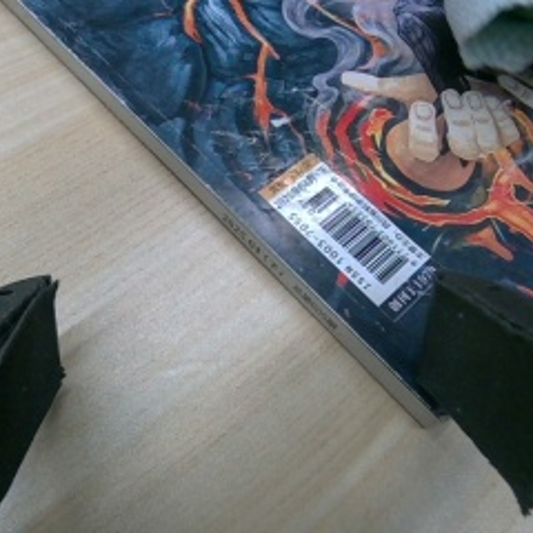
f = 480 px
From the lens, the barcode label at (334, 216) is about 12 centimeters away.
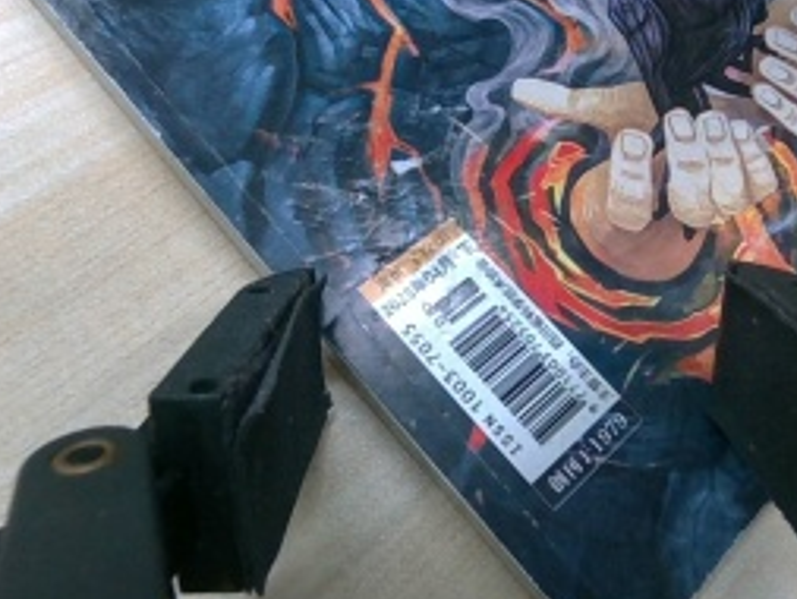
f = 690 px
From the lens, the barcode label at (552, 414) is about 10 centimeters away.
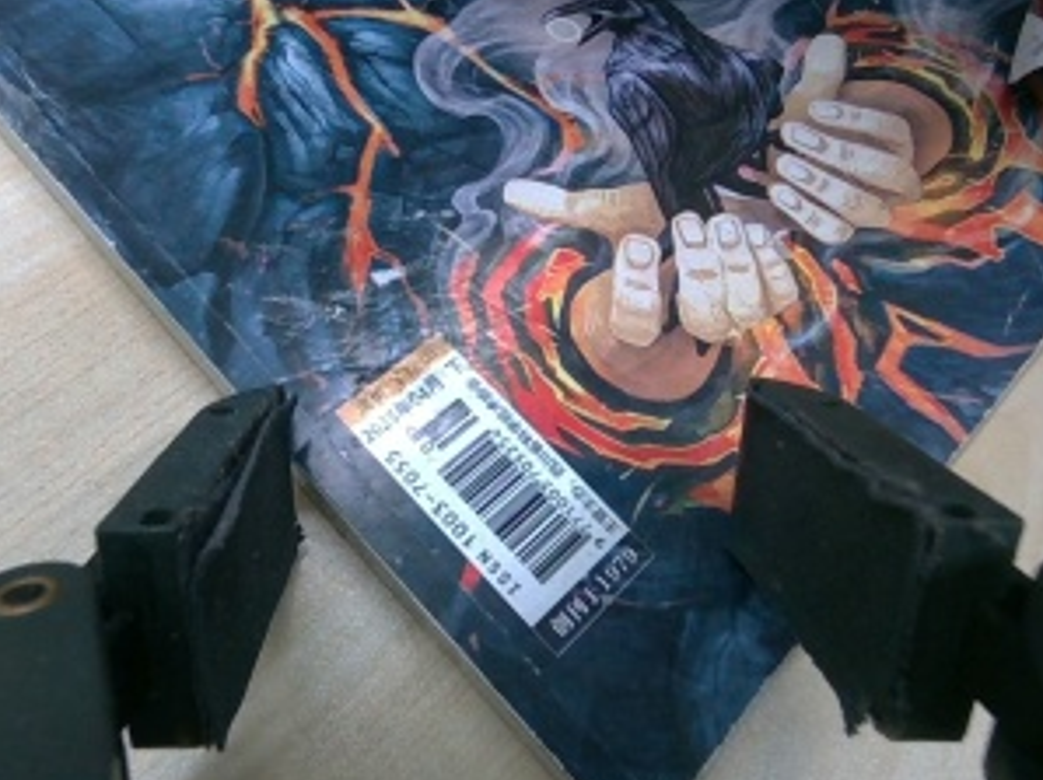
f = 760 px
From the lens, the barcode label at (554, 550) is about 10 centimeters away.
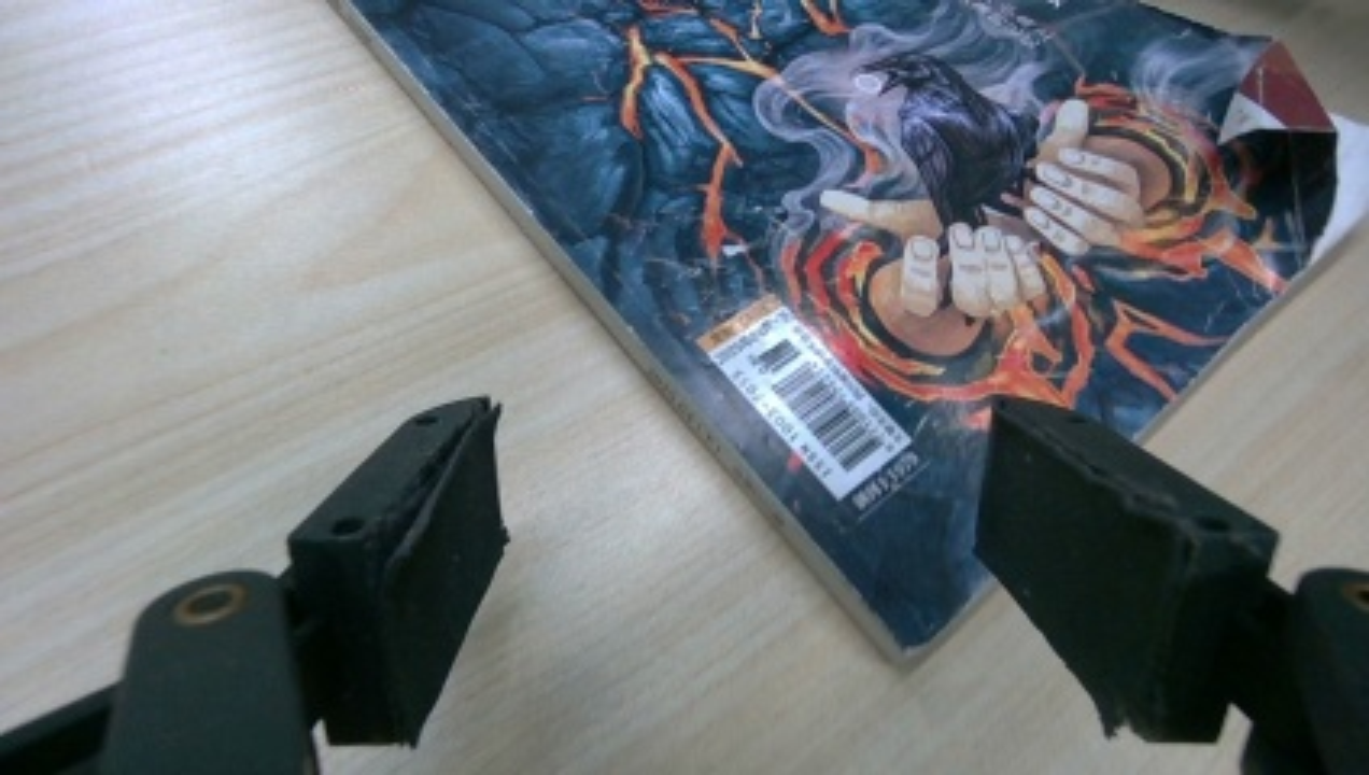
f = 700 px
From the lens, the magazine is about 16 centimeters away.
